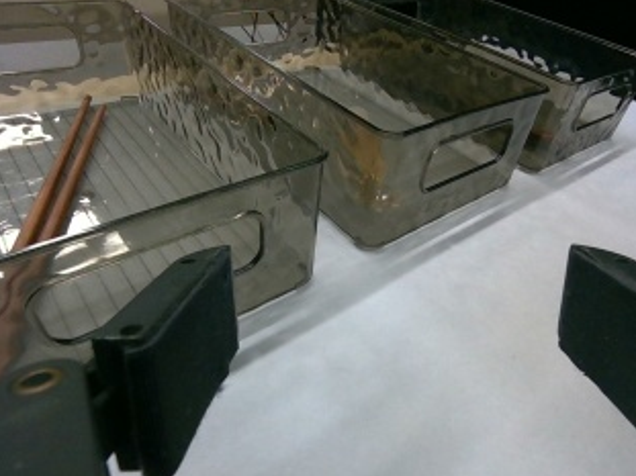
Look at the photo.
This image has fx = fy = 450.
[request] Which object, the spot at 199,311 or the spot at 614,131, has more distance to the camera?
[reply] the spot at 614,131
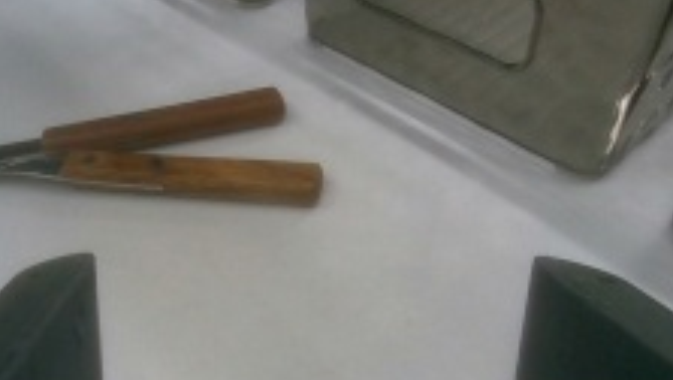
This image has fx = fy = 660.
[request] Which object, the spot at 439,233 or the spot at 161,31, has more distance to the camera?
[reply] the spot at 161,31
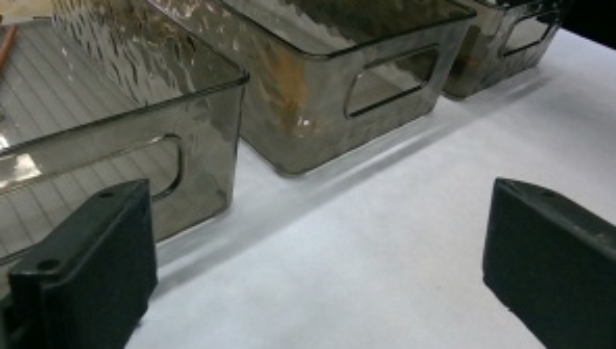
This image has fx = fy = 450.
[request] Which object, the spot at 479,44 or the spot at 165,188, has more distance to the camera?
[reply] the spot at 479,44
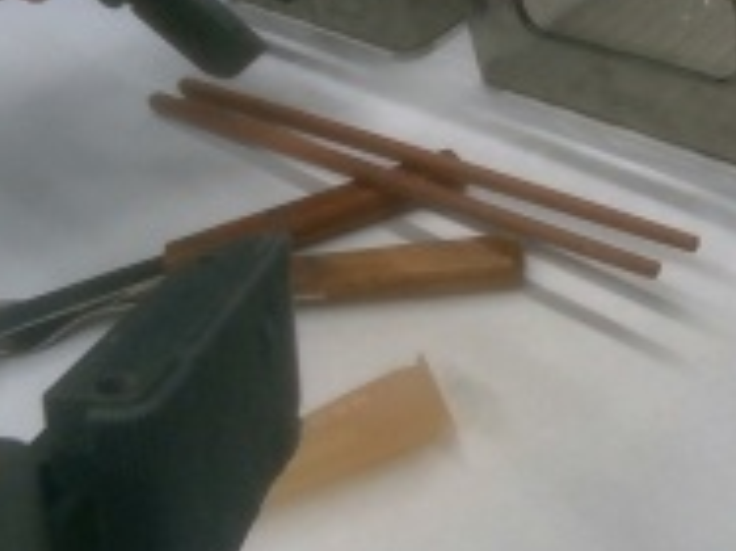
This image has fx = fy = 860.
[request] Which object, the spot at 419,108 or the spot at 21,367, has more distance to the camera?
[reply] the spot at 419,108
